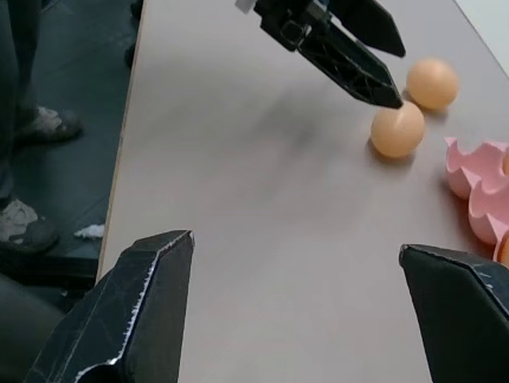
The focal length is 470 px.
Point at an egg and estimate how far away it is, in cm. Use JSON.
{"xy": [432, 80], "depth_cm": 39.6}
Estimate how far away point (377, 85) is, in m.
0.296
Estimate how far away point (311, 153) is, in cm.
34.4
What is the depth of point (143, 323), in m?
0.065
